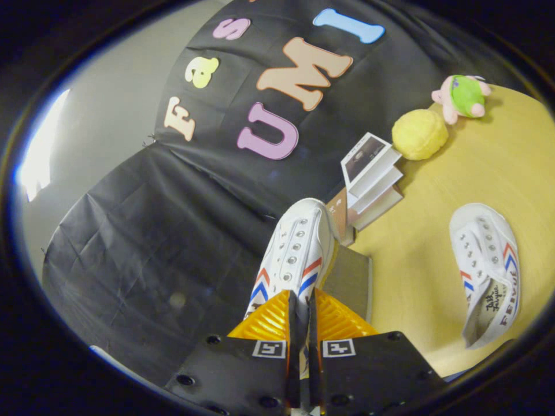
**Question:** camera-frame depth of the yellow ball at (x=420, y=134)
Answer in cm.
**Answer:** Roughly 31.9 cm

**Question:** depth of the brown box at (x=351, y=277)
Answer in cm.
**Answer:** Roughly 31.6 cm

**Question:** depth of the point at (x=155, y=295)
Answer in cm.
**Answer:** Roughly 68.4 cm

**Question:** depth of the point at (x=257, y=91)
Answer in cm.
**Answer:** Roughly 81.1 cm

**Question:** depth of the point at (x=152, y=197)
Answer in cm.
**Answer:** Roughly 106.0 cm

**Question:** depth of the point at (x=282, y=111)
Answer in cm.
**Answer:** Roughly 85.6 cm

